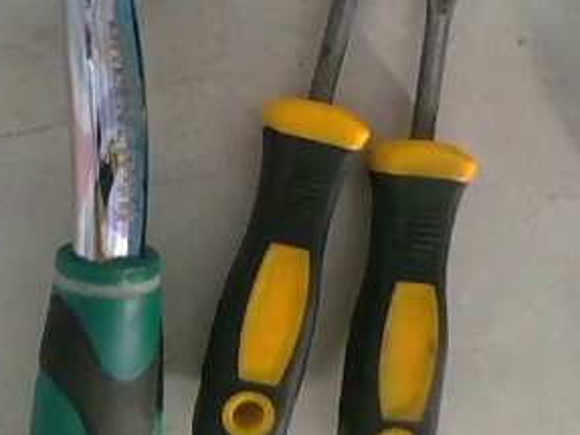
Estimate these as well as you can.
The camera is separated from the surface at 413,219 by 126 mm.
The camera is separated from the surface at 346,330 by 142 mm.
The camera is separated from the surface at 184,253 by 135 mm.
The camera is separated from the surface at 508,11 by 134 mm.
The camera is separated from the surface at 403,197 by 125 mm.
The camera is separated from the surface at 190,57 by 128 mm.
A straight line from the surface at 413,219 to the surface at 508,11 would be 39 mm long.
